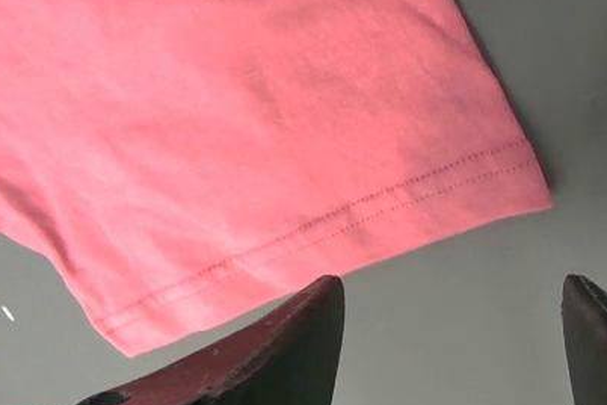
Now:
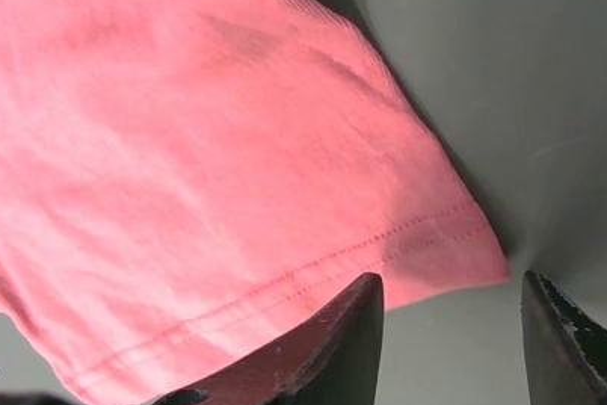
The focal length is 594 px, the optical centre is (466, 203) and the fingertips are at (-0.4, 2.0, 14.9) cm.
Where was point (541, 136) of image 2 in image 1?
[589, 83]
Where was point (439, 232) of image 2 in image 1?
[493, 166]
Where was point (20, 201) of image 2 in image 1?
[84, 137]
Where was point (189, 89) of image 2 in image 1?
[278, 33]
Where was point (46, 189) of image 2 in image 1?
[113, 125]
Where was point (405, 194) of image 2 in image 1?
[466, 131]
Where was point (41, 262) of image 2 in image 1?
[90, 198]
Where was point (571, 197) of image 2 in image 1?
out of view
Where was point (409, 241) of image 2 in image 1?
[464, 174]
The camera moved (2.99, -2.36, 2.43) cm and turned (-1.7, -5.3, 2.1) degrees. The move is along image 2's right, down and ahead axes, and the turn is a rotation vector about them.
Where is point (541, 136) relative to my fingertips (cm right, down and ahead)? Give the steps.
Same point in image 1: (589, 83)
Lens distortion: small
Corrected for the turn = (589, 83) rotated by (1.7, 5.3, -2.1) degrees = (644, 56)
Disparity in x = 644 - 541 = 103 px
Pixels from centre = 644 - 466 = 178 px
Depth = (focal length * move right - pixels from centre * move ahead) / disparity = (594 * 2.99 - 178 * 2.43) / 103 = (1776.06 - 432.54) / 103 = 1343.52 / 103 = 13.0 cm
Right of the camera = (x - centre x) * depth / focal length = (541 - 466) * 13.0 / 594 = 1.6 cm
Down from the camera = (y - centre y) * depth / focal length = (136 - 203) * 13.0 / 594 = -1.5 cm
From the fingertips = (right, down, depth) - fingertips = (1.6, -1.5, 13.0) - (-0.4, 2.0, 14.9) = (2.0, -3.5, -1.9) cm
Would closing now pinch that exact spot? no
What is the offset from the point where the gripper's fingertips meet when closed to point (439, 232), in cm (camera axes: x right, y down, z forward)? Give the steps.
Same point in image 1: (493, 166)
Lens distortion: small
Corrected for the turn = (493, 166) rotated by (1.7, 5.3, -2.1) degrees = (547, 146)
Disparity in x = 547 - 439 = 108 px
Pixels from centre = 547 - 466 = 81 px
Depth = (focal length * move right - pixels from centre * move ahead) / disparity = (594 * 2.99 - 81 * 2.43) / 108 = (1776.06 - 196.83) / 108 = 1579.23 / 108 = 14.6 cm
Right of the camera = (x - centre x) * depth / focal length = (439 - 466) * 14.6 / 594 = -0.7 cm
Down from the camera = (y - centre y) * depth / focal length = (232 - 203) * 14.6 / 594 = 0.7 cm
From the fingertips = (right, down, depth) - fingertips = (-0.7, 0.7, 14.6) - (-0.4, 2.0, 14.9) = (-0.3, -1.3, -0.3) cm
Would closing now pinch that exact spot? maybe
